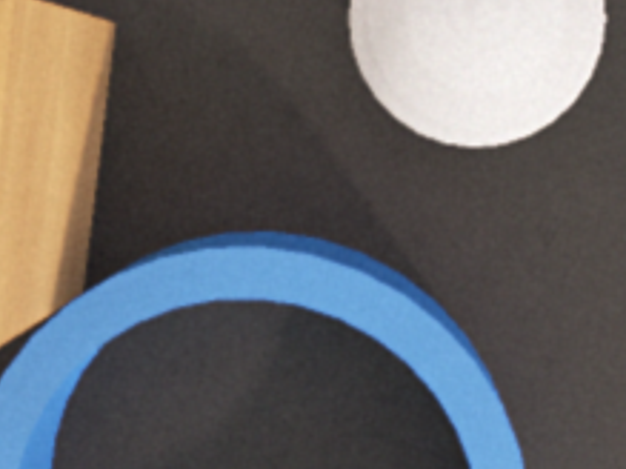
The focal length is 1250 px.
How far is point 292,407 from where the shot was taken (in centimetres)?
22.5

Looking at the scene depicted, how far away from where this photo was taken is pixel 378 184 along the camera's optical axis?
220 mm

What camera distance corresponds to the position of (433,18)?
17.9 cm

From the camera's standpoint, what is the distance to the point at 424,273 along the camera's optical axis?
221 millimetres

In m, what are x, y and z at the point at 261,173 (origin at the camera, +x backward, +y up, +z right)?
(-0.221, 0.011, -0.009)

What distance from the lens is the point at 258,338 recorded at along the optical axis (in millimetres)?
224

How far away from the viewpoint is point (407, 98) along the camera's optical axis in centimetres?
18.7

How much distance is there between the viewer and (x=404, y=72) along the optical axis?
184 mm

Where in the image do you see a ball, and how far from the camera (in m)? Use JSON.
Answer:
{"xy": [475, 15], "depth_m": 0.177}

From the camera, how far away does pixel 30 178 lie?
178mm
